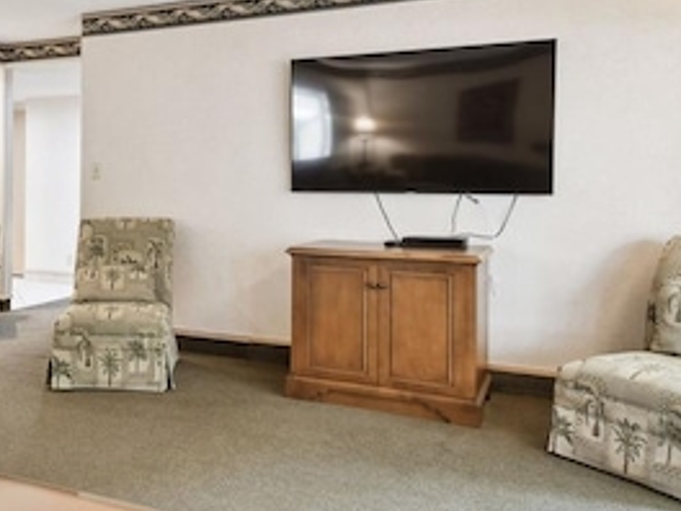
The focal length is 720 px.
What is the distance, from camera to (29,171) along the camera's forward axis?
26.3 ft

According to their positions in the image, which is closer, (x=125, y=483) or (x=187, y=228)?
(x=125, y=483)

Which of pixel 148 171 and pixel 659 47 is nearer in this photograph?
pixel 659 47

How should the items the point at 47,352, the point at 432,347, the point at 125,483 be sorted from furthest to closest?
the point at 47,352 > the point at 432,347 > the point at 125,483

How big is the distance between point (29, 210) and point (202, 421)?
5.65m

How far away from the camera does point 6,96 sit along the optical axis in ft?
19.0

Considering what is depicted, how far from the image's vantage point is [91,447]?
305cm

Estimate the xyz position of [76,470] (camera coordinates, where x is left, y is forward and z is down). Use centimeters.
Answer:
(105, 280, 85)

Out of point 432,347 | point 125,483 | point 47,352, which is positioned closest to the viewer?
point 125,483

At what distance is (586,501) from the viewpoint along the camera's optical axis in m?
2.99

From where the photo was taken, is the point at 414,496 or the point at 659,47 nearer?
the point at 414,496

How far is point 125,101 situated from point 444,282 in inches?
98.3

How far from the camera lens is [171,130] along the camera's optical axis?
15.4 feet

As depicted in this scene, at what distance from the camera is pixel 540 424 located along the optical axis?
12.6 ft

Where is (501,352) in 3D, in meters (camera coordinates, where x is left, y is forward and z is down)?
(-0.82, 4.35, 0.50)

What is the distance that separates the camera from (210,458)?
3.07 m

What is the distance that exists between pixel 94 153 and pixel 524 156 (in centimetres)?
279

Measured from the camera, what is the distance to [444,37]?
13.9 ft

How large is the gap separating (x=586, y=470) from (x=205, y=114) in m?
2.88

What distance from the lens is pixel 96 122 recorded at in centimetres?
482

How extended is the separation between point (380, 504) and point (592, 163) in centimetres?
222

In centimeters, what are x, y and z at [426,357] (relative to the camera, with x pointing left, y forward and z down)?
(-38, 381, 48)

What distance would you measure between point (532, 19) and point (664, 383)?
6.64ft
